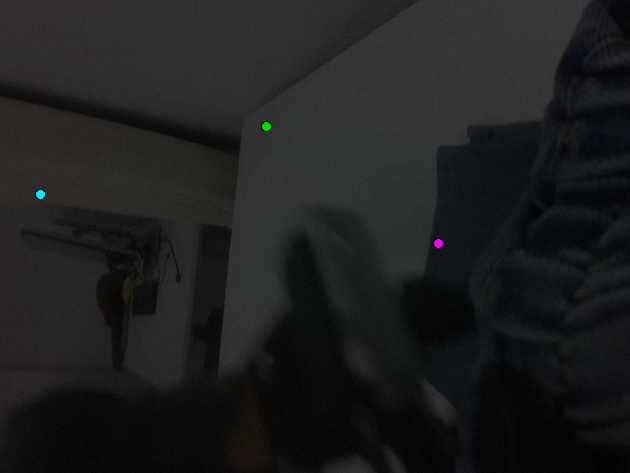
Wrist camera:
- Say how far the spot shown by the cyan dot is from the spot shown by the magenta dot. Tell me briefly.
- About 696 mm apart.
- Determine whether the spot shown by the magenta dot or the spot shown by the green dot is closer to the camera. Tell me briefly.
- Pretty sure it's the spot shown by the magenta dot.
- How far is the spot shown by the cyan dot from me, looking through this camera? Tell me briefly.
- That's 946 mm.
